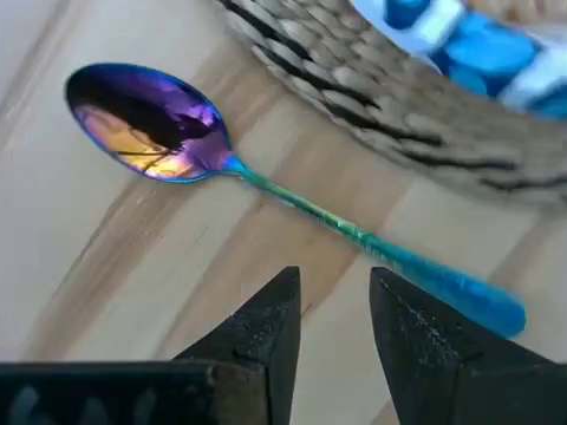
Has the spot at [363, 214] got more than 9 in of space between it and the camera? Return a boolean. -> False
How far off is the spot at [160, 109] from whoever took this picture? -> 13.7 cm
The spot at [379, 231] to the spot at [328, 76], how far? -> 5.7 cm
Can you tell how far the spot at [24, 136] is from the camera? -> 14.8 cm
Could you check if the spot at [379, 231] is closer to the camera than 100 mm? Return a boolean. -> False
